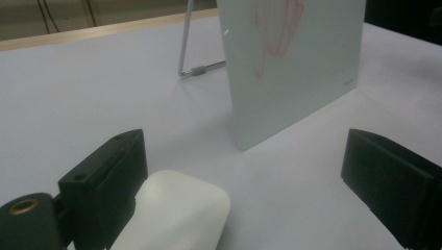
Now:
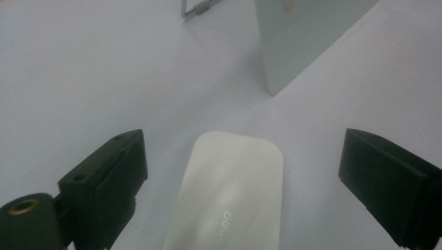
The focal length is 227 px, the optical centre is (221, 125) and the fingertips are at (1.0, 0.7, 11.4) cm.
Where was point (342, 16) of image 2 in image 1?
[317, 92]
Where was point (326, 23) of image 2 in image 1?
[301, 95]
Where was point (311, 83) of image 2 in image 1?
[282, 146]
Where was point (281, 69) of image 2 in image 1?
[252, 127]
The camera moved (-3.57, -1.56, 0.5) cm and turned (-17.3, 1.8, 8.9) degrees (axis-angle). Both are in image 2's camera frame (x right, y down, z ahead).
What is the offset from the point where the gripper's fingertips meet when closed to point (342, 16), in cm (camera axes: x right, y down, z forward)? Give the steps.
Same point in image 1: (317, 92)
Lens distortion: small
Without the rotation = (317, 92) rotated by (17.3, -1.8, -8.9) degrees = (306, 2)
Disparity in x = 306 - 342 = -36 px
Pixels from centre = 306 - 221 = 85 px
Depth = (focal length * move right - pixels from centre * move ahead) / disparity = (227 * (-3.57) - 85 * 0.5) / (-36) = (-810.39 - 42.5) / (-36) = -852.89 / (-36) = 23.7 cm
Right of the camera: about 12.8 cm
Down from the camera: about -11.5 cm
Offset = (right, down, depth) - fingertips = (12.8, -11.5, 23.7) - (1.0, 0.7, 11.4) = (11.8, -12.2, 12.3) cm
Between the fingers? no
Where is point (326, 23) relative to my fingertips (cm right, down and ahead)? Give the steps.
Same point in image 1: (301, 95)
Lens distortion: small
Without the rotation = (301, 95) rotated by (17.3, -1.8, -8.9) degrees = (289, 8)
Disparity in x = 289 - 326 = -37 px
Pixels from centre = 289 - 221 = 68 px
Depth = (focal length * move right - pixels from centre * move ahead) / disparity = (227 * (-3.57) - 68 * 0.5) / (-37) = (-810.39 - 34) / (-37) = -844.39 / (-37) = 22.8 cm
Right of the camera: about 10.7 cm
Down from the camera: about -10.3 cm
Offset = (right, down, depth) - fingertips = (10.7, -10.3, 22.8) - (1.0, 0.7, 11.4) = (9.7, -11.0, 11.4) cm
Between the fingers? no
